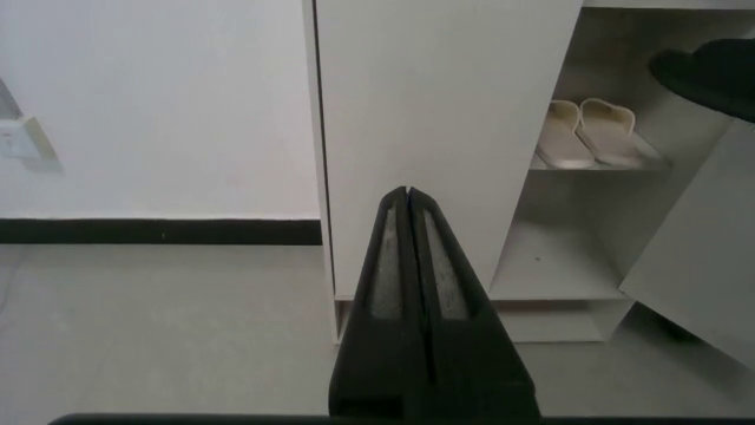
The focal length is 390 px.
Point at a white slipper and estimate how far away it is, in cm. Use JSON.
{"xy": [606, 135], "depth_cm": 61.2}
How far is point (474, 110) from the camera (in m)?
0.436
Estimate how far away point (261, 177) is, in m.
0.820
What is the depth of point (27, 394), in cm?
67.8
